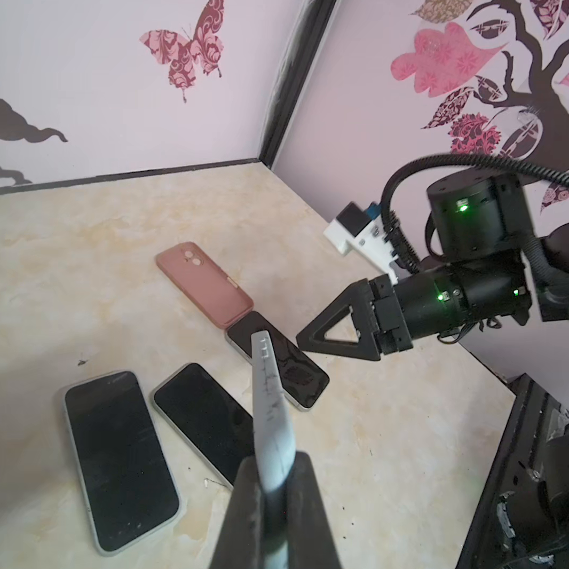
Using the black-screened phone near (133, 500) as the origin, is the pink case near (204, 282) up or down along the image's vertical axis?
up

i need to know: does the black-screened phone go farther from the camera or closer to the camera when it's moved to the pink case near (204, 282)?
farther

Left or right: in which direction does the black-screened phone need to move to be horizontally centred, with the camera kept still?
right

